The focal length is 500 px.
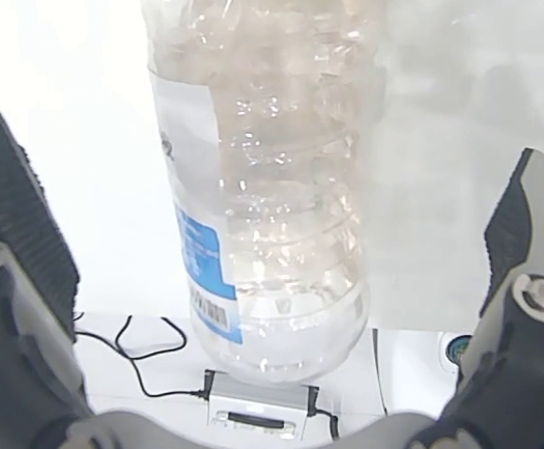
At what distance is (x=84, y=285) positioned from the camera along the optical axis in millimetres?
257

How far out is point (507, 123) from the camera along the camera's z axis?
0.18 meters

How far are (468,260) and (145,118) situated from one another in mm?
151

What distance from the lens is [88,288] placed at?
0.26 m

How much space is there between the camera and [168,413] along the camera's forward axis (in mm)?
1394

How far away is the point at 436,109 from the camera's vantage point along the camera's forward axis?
177mm

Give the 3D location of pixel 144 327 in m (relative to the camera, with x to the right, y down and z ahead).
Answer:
(-0.304, 0.241, 1.235)

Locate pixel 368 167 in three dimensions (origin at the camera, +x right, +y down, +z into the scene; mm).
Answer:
(38, -23, 197)

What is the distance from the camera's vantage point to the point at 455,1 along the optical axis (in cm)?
15.1

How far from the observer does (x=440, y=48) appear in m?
0.16

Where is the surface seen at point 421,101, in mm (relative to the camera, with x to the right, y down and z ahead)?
(54, -44, 176)

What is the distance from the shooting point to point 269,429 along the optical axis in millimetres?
1296

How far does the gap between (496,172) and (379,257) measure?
62mm

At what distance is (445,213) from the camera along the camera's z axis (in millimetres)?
207
